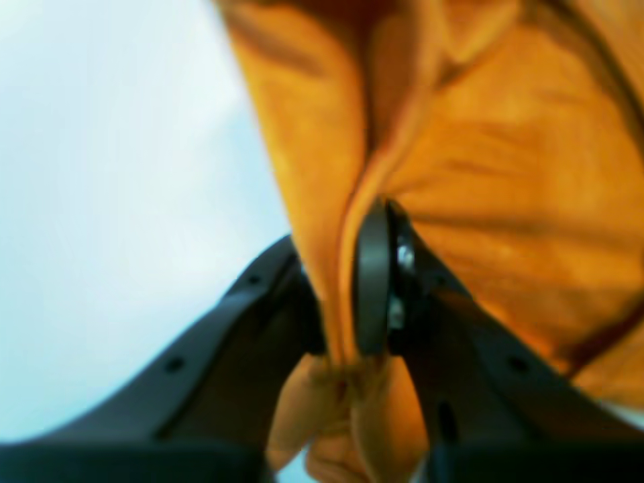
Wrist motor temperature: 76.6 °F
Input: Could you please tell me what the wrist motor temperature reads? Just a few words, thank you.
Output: 76.6 °F
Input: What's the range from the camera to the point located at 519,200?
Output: 0.136 meters
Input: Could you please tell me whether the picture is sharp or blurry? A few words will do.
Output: Quite blurry
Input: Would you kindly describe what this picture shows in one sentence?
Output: A dark gripper is holding a bunched-up piece of orange fabric in front of a pale, whitish-blue background.
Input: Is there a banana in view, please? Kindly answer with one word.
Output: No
